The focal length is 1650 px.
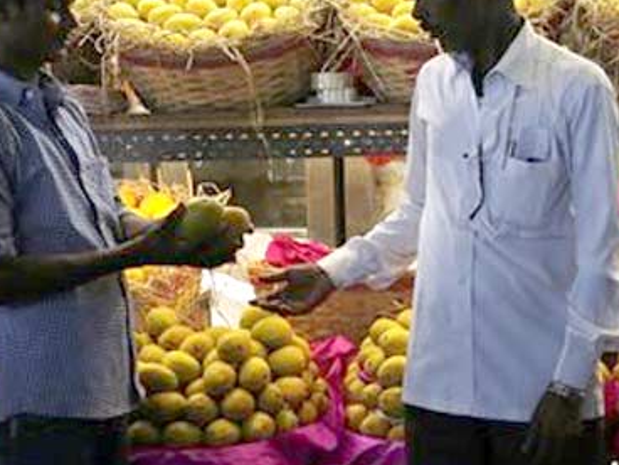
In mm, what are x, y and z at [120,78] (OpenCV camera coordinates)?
(-422, -344, 3711)

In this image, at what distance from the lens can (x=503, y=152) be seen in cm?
288

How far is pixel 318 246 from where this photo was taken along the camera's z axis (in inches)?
158

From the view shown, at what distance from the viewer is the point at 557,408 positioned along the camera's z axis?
2754mm

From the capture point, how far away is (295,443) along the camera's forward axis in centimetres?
336

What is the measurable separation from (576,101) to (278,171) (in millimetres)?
4304

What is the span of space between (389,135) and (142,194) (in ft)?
2.77

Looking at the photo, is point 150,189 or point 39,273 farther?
point 150,189

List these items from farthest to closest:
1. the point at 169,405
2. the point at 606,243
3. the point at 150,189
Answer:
the point at 150,189
the point at 169,405
the point at 606,243

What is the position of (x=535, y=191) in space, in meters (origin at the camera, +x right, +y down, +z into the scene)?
(0.39, -0.07, 2.86)

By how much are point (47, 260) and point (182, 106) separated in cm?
90

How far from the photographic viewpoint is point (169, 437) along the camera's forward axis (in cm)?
331

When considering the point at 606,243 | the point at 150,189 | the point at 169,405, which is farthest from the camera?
the point at 150,189

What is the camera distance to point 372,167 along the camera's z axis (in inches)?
225

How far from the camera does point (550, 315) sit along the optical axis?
2.89 m

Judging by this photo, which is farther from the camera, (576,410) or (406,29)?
(406,29)

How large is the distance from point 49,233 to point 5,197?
116 millimetres

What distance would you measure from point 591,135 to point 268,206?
169 inches

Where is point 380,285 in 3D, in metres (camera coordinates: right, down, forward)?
(0.14, 0.11, 3.33)

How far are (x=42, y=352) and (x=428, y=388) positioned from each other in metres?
0.68

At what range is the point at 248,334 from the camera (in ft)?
11.4

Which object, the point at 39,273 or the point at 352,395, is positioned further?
the point at 352,395

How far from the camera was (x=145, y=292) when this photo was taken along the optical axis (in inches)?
150
